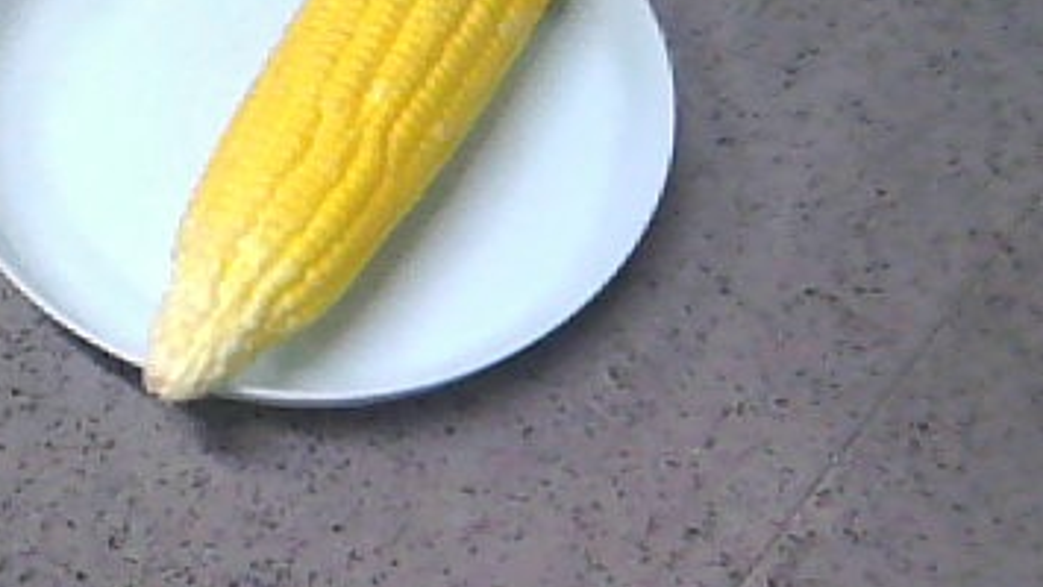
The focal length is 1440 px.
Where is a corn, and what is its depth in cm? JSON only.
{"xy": [427, 4], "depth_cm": 34.6}
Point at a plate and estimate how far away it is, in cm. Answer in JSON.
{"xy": [113, 19], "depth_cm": 39.0}
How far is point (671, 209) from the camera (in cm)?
38.4
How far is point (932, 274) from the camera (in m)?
0.382
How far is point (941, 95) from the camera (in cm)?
40.8
